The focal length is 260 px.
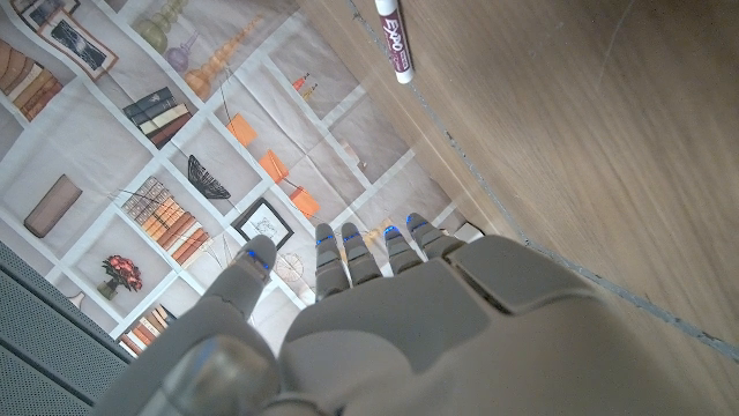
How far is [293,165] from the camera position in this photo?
22.13 inches

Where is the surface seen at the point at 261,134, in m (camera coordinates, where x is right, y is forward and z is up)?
(-0.217, 0.547, 0.154)

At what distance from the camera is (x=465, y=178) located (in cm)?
39.4

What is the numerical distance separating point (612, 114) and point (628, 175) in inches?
1.51

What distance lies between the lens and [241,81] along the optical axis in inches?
20.70

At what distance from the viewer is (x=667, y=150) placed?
4.48 inches

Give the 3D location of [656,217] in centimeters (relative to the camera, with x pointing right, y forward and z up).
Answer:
(16.4, 14.5, -0.2)

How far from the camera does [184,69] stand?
0.519 meters

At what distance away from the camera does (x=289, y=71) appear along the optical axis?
528 millimetres

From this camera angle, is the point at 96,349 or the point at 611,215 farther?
the point at 96,349

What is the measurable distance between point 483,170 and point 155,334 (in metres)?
0.782

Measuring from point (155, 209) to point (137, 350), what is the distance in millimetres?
332

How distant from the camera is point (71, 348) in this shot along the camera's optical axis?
42.00 inches

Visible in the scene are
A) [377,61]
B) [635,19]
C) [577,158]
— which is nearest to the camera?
[635,19]

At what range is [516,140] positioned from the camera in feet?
0.677

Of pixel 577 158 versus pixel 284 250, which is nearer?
pixel 577 158

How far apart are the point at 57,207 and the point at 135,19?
0.409 meters
